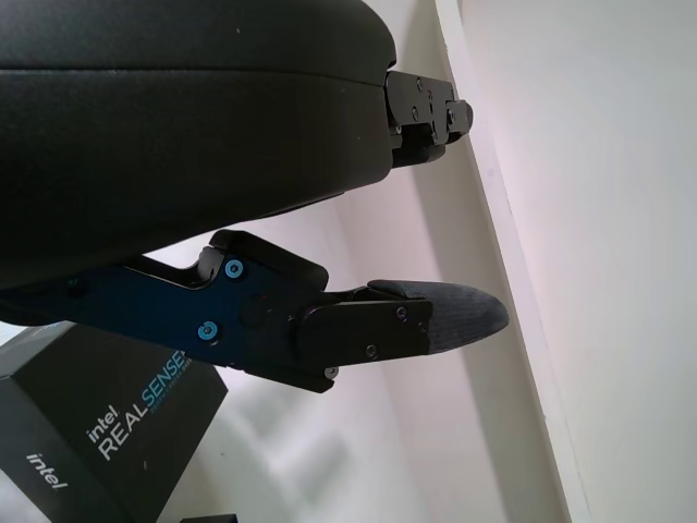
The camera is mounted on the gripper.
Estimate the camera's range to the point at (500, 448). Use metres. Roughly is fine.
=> It's 0.52 metres away.
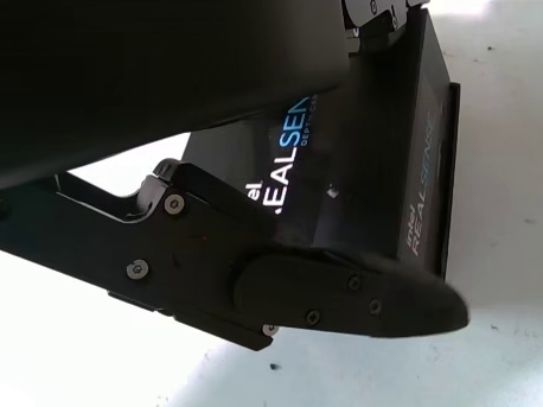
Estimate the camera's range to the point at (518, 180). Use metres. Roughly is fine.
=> It's 0.22 metres away.
